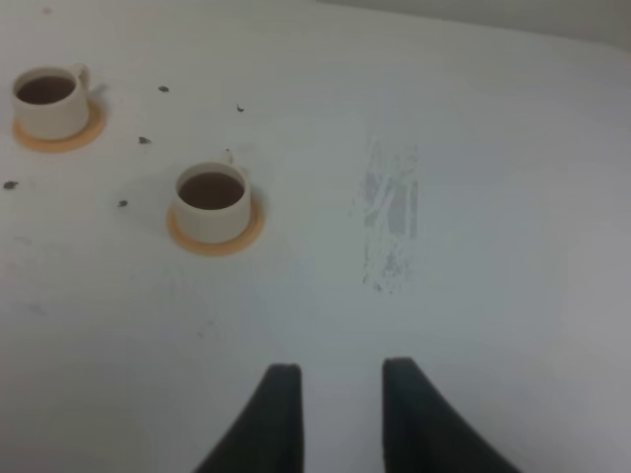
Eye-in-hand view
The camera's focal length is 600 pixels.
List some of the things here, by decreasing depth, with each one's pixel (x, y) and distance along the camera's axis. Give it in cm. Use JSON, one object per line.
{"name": "round wooden coaster", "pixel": [95, 126], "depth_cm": 52.6}
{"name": "white mug", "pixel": [65, 118], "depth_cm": 49.3}
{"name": "round wooden coaster", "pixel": [251, 233], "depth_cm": 46.3}
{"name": "white mug", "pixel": [225, 225], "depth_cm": 43.8}

